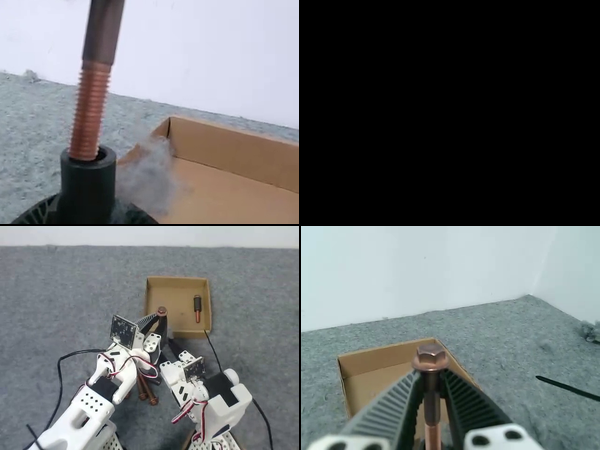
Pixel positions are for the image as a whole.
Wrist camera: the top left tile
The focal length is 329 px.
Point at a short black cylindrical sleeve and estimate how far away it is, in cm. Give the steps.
Position in the image: (87, 189)
Endpoints: (59, 197), (114, 202)
Size in the image = √((114 - 59)² + (202 - 197)²) = 55 px
Real size ≈ 1.9 cm
Distance = focal length × real size / size in the image = 329 × 1.9 / 55 = 11.4 cm
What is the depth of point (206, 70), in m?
0.485
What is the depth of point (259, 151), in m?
0.296
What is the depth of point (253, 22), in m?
0.434
